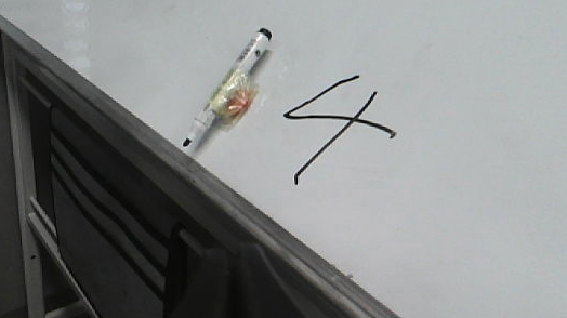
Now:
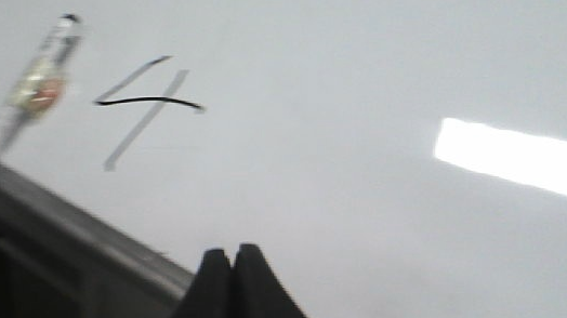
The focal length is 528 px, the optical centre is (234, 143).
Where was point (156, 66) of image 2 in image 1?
[346, 85]
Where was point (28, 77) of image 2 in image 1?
[226, 85]
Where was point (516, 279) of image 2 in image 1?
out of view
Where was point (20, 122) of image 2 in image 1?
[213, 126]
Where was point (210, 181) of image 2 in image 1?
[399, 207]
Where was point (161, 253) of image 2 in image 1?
[347, 276]
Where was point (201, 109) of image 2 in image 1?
[392, 134]
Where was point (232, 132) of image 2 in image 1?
[426, 160]
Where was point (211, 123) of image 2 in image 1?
[402, 150]
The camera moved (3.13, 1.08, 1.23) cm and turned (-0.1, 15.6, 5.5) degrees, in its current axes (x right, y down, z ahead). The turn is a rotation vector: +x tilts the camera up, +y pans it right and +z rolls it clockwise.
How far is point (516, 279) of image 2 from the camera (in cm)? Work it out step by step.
Same point in image 1: out of view, so can't triangulate
Depth by eye ≈ 28.3 cm
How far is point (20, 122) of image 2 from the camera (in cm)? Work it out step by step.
Same point in image 1: (213, 126)
Lens distortion: small
Corrected for the turn = (213, 126) rotated by (0.1, -15.6, -5.5) degrees = (62, 134)
Shift in x = 62 - 20 = 42 px
Pixels from centre = 62 - 234 = -172 px
Depth = (focal length · move right - pixels from centre · move ahead) / shift = (528 · 3.13 - (-172) · 1.23) / 42 = (1652.64 - (-211.56)) / 42 = 1864.2 / 42 = 44.4 cm
